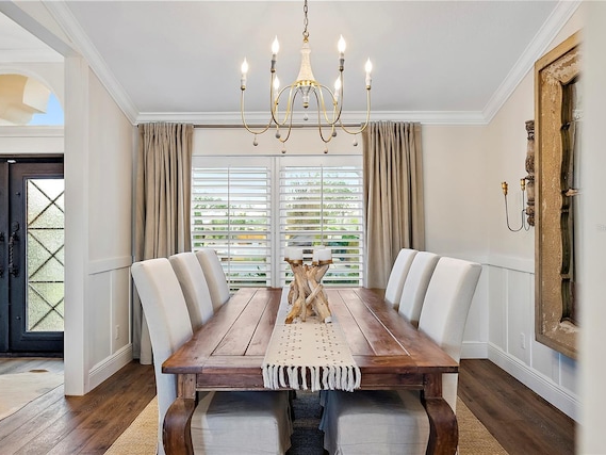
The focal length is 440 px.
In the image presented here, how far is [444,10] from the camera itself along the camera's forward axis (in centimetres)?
302

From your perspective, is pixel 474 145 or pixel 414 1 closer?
pixel 414 1

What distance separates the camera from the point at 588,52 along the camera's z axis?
40cm

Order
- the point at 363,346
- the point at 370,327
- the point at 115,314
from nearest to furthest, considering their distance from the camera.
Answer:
the point at 363,346
the point at 370,327
the point at 115,314

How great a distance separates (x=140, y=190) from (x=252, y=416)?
302cm

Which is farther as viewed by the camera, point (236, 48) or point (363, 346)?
point (236, 48)

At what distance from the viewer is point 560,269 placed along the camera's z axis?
2.80m

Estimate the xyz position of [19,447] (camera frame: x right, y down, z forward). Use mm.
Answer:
(-1604, 1242, 2455)

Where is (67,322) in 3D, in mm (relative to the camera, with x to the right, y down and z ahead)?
(-1767, 712, 3263)

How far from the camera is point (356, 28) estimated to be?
3216 millimetres

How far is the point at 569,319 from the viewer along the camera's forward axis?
8.99ft

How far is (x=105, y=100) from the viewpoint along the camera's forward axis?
12.1ft

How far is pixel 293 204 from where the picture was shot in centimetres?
435

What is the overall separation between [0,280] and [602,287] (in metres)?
4.99

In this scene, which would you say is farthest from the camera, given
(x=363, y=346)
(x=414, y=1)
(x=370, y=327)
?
(x=414, y=1)

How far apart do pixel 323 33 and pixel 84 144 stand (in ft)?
6.47

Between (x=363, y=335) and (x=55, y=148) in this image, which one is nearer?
(x=363, y=335)

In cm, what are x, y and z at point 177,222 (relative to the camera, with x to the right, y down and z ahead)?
(-121, -5, 422)

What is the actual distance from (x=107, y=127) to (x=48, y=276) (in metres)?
1.64

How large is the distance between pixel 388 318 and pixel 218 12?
7.66 ft

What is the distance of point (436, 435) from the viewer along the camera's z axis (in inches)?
63.3

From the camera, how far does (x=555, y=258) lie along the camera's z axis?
9.39 ft

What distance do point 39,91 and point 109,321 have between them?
2331 millimetres
